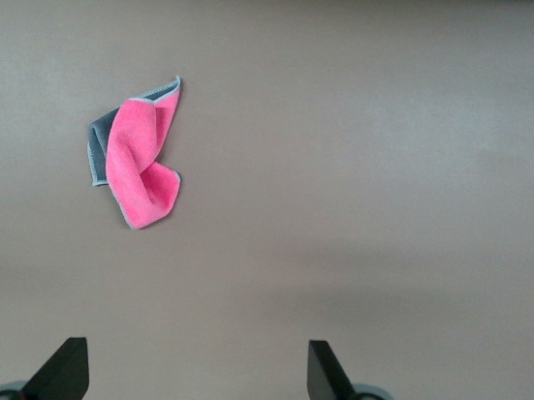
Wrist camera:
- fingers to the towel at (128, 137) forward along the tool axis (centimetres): 37.0
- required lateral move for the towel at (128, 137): left
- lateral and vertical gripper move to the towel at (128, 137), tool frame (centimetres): 12.1 to the left and 12.1 up
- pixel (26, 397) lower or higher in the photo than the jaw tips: lower
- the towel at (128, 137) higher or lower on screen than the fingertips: higher
